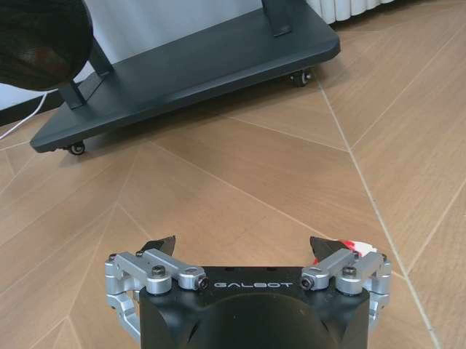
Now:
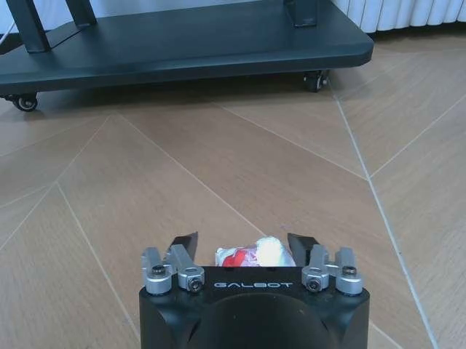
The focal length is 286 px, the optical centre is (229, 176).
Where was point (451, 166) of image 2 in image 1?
[415, 125]
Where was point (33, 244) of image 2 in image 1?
[115, 248]
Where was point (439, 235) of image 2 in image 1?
[404, 181]
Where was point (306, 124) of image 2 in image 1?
[298, 116]
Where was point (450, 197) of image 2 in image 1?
[413, 151]
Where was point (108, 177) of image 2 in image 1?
[154, 191]
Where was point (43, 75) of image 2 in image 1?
[87, 125]
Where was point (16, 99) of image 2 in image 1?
[69, 147]
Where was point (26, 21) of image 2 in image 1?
[65, 86]
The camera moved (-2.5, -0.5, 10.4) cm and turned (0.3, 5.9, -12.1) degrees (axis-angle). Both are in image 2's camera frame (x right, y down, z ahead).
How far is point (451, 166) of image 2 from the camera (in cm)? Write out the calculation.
Same point in image 1: (415, 125)
Lens distortion: small
With the camera's turn undone = (415, 125) rotated by (-0.3, -5.9, 12.1) degrees = (382, 164)
Parallax in x = 382 - 451 = -69 px
Pixels from centre = 382 - 229 = 153 px
Depth = (focal length * move right - pixels from centre * move ahead) / parallax = (286 * (-2.5) - 153 * 10.4) / (-69) = (-715 - 1591.2) / (-69) = -2306.2 / (-69) = 33.4 cm
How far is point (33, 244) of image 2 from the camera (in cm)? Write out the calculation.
Same point in image 1: (115, 248)
Lens distortion: small
With the camera's turn undone = (115, 248) rotated by (-0.3, -5.9, 12.1) degrees = (66, 223)
Parallax in x = 66 - 33 = 33 px
Pixels from centre = 66 - 229 = -163 px
Depth = (focal length * move right - pixels from centre * move ahead) / parallax = (286 * (-2.5) - (-163) * 10.4) / 33 = (-715 - (-1695.2)) / 33 = 980.2 / 33 = 29.7 cm
